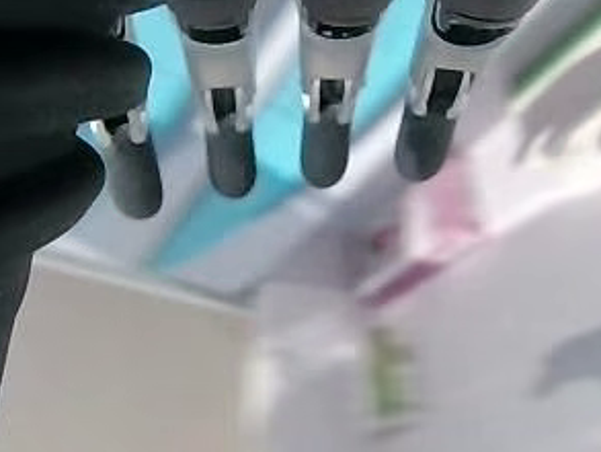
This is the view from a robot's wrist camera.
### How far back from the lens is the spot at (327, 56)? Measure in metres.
About 0.117 m.

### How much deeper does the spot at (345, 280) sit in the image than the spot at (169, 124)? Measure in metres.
About 0.138 m.

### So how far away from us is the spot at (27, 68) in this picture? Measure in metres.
About 0.050 m.

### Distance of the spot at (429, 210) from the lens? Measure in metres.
About 0.418 m.

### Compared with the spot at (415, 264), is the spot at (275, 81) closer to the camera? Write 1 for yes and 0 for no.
1

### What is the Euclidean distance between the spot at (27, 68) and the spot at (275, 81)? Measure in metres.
About 0.260 m.

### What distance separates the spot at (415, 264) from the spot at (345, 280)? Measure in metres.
About 0.055 m.

